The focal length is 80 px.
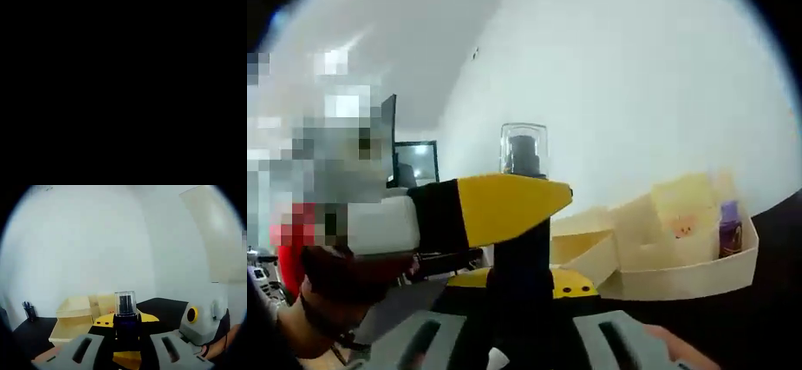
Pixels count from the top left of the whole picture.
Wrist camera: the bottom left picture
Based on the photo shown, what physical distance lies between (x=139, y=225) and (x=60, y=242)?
28.19 inches

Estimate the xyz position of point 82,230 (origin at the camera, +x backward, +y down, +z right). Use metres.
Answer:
(-0.464, -0.342, -0.313)

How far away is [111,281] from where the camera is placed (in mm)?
562

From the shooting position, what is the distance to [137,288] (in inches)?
25.74

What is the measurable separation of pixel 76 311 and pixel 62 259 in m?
0.388

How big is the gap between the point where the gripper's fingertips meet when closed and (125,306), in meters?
0.032

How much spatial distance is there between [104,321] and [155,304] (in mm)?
568

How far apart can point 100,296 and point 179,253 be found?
61.3 centimetres

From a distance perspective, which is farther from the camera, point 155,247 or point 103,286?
point 155,247

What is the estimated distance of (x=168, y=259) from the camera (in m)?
0.603

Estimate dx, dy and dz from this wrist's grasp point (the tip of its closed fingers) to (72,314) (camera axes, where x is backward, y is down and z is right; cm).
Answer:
(-8.3, 7.1, -16.8)

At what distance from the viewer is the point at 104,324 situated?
0.082 meters

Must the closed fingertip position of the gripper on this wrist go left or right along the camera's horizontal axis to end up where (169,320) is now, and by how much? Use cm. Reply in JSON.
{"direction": "right", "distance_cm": 22.4}

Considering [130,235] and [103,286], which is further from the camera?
[130,235]

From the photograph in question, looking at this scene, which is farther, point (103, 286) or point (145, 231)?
point (145, 231)

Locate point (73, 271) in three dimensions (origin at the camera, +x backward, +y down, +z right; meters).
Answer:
(-0.445, -0.037, -0.327)

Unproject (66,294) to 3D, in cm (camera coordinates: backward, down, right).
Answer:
(-41.5, 10.5, -37.5)

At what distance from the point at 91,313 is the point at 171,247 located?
0.696m

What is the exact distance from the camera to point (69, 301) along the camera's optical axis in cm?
33.8

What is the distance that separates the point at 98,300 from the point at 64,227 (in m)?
0.585

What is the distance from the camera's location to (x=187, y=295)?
0.480 meters

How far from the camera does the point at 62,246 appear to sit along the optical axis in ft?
1.318

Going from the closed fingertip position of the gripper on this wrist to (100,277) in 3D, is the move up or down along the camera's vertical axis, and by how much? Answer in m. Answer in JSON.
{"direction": "up", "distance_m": 0.054}

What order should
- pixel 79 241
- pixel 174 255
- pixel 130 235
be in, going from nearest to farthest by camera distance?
pixel 79 241 → pixel 174 255 → pixel 130 235

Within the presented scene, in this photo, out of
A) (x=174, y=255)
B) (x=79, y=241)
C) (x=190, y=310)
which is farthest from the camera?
(x=174, y=255)

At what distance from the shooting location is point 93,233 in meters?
0.507

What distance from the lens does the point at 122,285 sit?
23.50 inches
